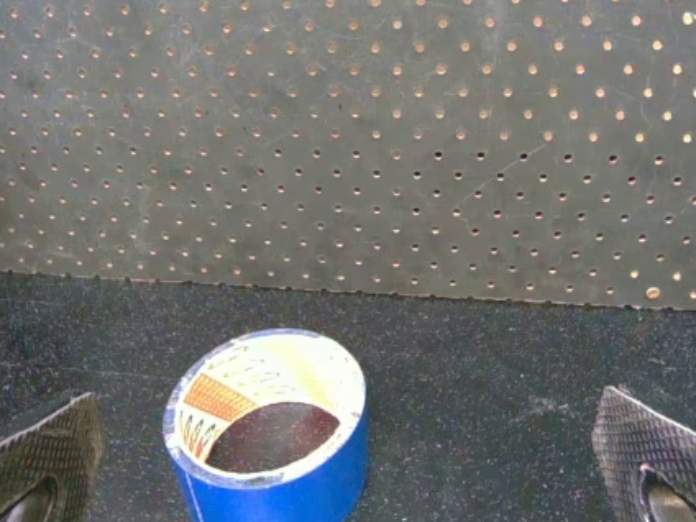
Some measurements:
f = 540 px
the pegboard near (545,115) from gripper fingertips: 26 centimeters
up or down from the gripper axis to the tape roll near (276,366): down
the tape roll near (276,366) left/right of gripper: left
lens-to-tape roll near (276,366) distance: 28 centimeters
